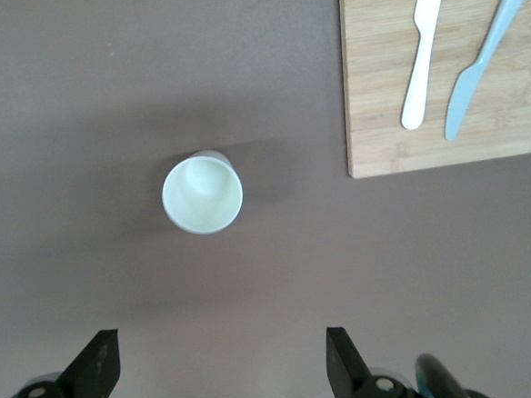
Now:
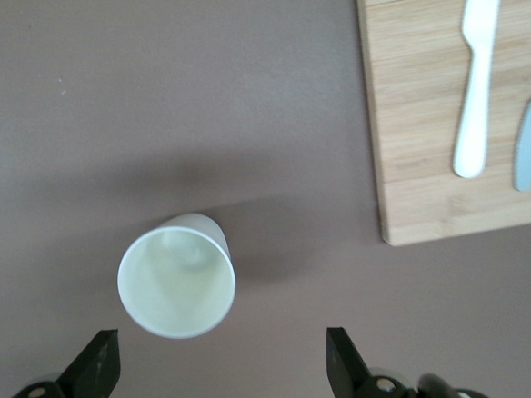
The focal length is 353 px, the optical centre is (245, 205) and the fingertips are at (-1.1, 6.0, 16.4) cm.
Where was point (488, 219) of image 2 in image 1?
[424, 160]
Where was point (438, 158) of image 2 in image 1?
[391, 114]
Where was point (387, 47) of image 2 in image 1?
[358, 28]
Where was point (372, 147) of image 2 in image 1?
[344, 104]
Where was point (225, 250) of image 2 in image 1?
[237, 173]
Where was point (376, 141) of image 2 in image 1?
[347, 99]
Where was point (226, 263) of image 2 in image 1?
[236, 185]
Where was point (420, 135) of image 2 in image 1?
[379, 96]
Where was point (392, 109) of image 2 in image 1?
[359, 76]
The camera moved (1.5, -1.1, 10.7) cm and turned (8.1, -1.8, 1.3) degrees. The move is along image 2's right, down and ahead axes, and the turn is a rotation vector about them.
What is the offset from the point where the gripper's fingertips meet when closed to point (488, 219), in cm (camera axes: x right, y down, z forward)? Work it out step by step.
Match in image 1: (424, 160)
Lens distortion: small
Without the rotation = (424, 160) rotated by (-8.1, 1.8, -1.3) degrees = (436, 206)
Shift in x = 436 - 488 = -52 px
Pixels from centre = 436 - 245 = 191 px
Depth = (focal length · move right - pixels from centre · move ahead) / shift = (353 · 1.5 - 191 · 10.7) / (-52) = (529.5 - 2043.7) / (-52) = -1514.2 / (-52) = 29.1 cm
Right of the camera ≈ 20.3 cm
Down from the camera ≈ 1.1 cm
From the fingertips = (right, down, depth) - fingertips = (20.3, 1.1, 29.1) - (-1.1, 6.0, 16.4) = (21.4, -4.9, 12.7) cm
Would closing now pinch that exact spot? no
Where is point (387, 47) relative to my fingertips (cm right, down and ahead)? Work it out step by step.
Match in image 1: (358, 28)
Lens distortion: small
Without the rotation = (358, 28) rotated by (-8.1, 1.8, -1.3) degrees = (360, 83)
Shift in y = 83 - 47 = 36 px
Pixels from centre = 83 - 205 = -122 px
Depth = (focal length · move down - pixels from centre · move ahead) / shift = (353 · (-1.1) - (-122) · 10.7) / 36 = (-388.3 - (-1305.4)) / 36 = 917.1 / 36 = 25.5 cm
Right of the camera ≈ 10.4 cm
Down from the camera ≈ -11.6 cm
From the fingertips = (right, down, depth) - fingertips = (10.4, -11.6, 25.5) - (-1.1, 6.0, 16.4) = (11.5, -17.6, 9.1) cm
Would closing now pinch that exact spot? no
